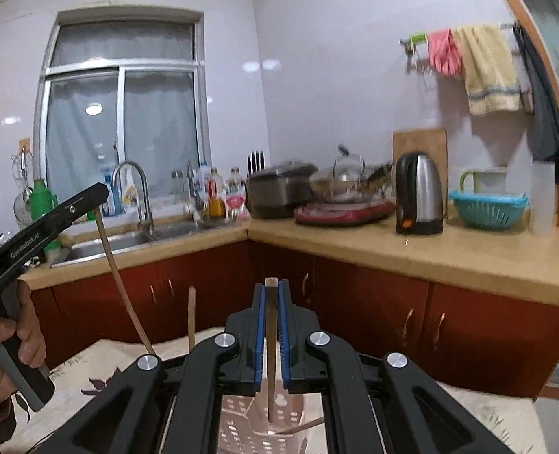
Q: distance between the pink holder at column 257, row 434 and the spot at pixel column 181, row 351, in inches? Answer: about 15.9 inches
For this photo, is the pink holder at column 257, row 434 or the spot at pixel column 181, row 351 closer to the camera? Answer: the pink holder at column 257, row 434
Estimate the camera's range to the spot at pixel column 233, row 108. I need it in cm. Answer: about 151.1 centimeters
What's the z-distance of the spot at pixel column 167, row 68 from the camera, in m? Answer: about 1.314 meters
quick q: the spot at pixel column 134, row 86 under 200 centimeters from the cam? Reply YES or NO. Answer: YES
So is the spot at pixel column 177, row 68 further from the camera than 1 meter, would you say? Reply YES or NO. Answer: YES
